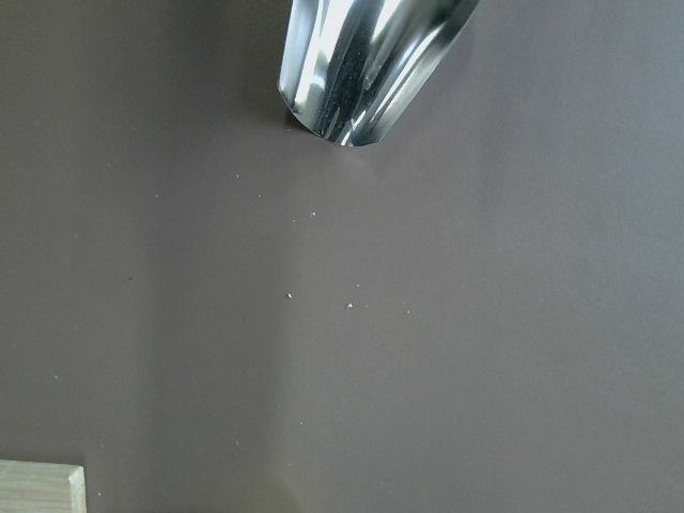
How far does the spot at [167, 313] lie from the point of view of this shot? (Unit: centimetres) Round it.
Its depth is about 33 cm.
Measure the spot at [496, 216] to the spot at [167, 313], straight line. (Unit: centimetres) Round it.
The distance is about 22 cm.
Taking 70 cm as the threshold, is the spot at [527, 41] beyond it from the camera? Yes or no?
No.
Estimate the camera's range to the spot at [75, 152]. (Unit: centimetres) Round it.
I'd say 32 cm.
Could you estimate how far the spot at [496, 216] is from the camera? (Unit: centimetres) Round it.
Depth: 31 cm.
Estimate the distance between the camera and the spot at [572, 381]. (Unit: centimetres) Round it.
Estimated at 32 cm.
